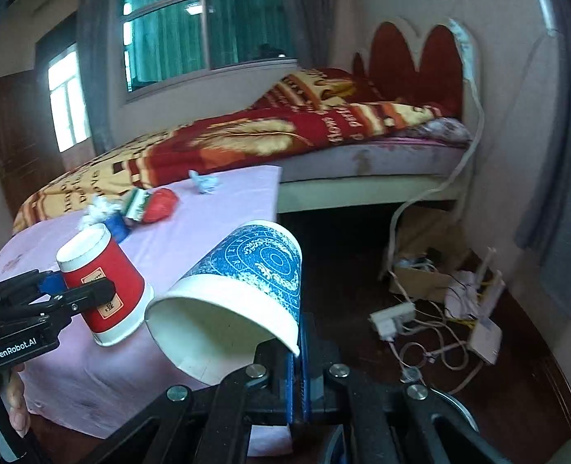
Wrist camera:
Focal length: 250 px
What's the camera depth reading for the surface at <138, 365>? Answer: 17.9 cm.
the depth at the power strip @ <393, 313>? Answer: 64.0 cm.
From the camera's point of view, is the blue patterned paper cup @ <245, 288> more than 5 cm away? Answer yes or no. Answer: Yes.
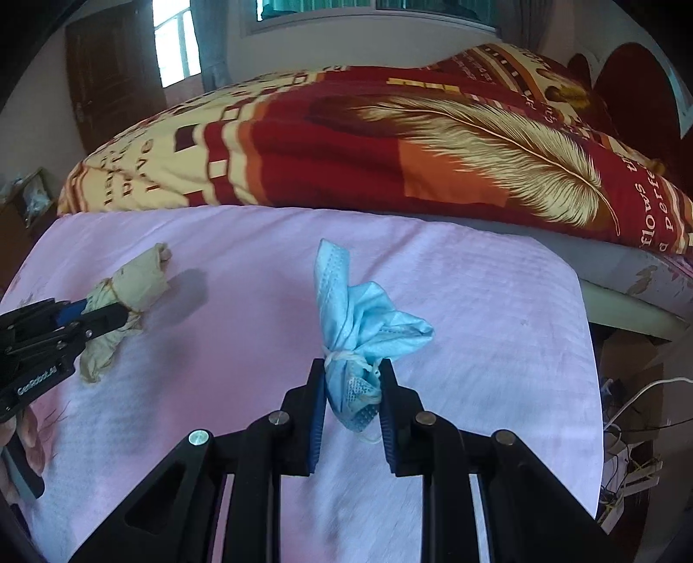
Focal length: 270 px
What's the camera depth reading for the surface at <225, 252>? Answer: 22.9 cm.
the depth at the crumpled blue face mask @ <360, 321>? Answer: 11.1 cm.
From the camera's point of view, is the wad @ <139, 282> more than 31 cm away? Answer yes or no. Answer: No.
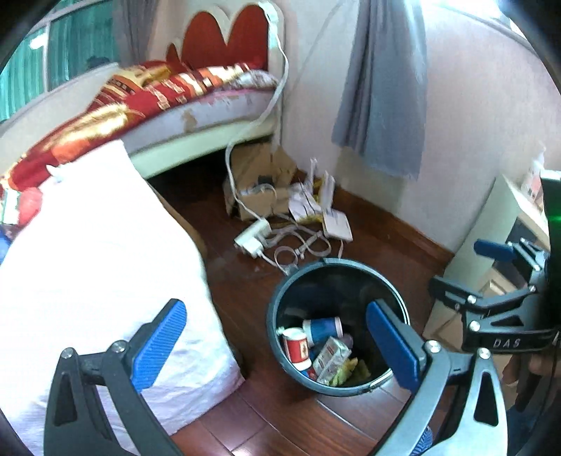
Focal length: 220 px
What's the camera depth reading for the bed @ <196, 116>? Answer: 61.0 cm.
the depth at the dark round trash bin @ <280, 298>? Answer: 33.6 cm.
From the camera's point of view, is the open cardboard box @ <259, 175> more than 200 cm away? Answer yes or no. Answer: No.
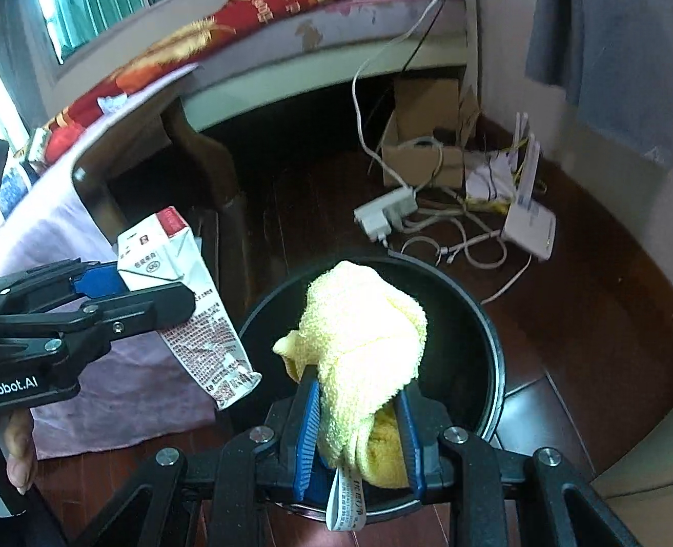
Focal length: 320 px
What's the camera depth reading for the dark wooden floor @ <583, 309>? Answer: 44.7 cm.
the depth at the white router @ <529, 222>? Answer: 55.1 cm.
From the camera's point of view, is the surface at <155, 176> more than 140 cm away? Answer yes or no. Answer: No.
